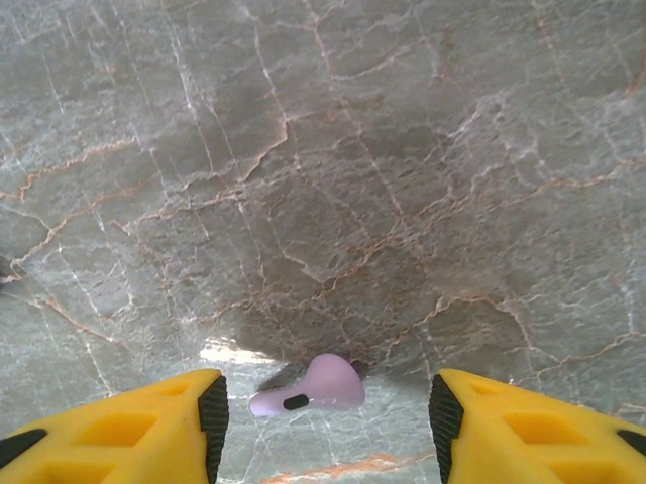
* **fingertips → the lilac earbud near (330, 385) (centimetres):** 0.3
